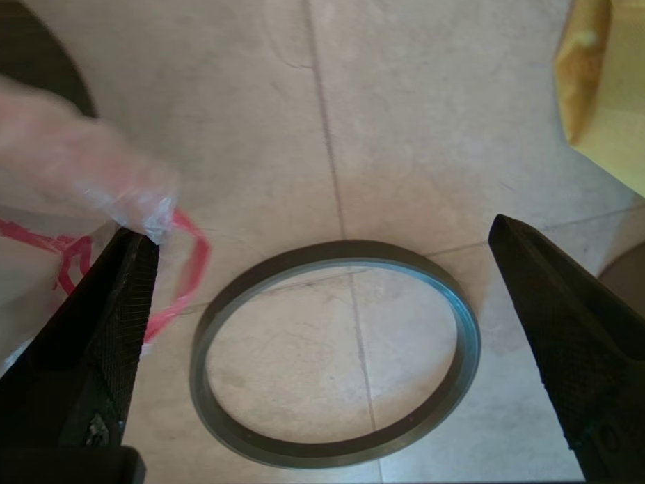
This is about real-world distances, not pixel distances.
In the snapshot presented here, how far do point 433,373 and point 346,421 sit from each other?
9.8cm

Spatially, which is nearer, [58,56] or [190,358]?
[58,56]

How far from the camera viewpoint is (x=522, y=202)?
0.336 metres

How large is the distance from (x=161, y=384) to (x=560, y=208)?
0.349 meters

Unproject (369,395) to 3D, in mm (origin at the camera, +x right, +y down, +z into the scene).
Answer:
(43, 146, 423)

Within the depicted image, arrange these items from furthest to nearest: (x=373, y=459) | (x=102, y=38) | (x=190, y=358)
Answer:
(x=373, y=459)
(x=190, y=358)
(x=102, y=38)

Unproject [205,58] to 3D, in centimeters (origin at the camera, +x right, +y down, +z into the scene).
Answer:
(-6.7, -10.4, 24.8)

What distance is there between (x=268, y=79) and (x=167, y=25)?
0.203 ft

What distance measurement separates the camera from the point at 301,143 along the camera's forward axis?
285 mm

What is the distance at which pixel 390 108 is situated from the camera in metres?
0.282

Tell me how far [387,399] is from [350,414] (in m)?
0.039

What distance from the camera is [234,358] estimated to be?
36.7 cm

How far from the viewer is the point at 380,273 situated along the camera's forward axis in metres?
0.347

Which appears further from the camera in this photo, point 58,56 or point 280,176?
point 280,176

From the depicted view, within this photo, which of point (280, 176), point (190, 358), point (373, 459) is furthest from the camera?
point (373, 459)

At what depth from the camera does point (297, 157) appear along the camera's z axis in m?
0.290

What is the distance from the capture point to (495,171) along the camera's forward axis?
0.319 meters

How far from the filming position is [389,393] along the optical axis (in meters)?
0.426

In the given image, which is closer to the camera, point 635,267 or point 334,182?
point 334,182

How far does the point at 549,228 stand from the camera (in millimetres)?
355

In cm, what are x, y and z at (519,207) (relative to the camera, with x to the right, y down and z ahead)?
(14.5, -2.5, 33.9)

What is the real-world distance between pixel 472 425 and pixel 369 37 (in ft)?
1.294

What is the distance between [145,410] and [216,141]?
25.2 centimetres
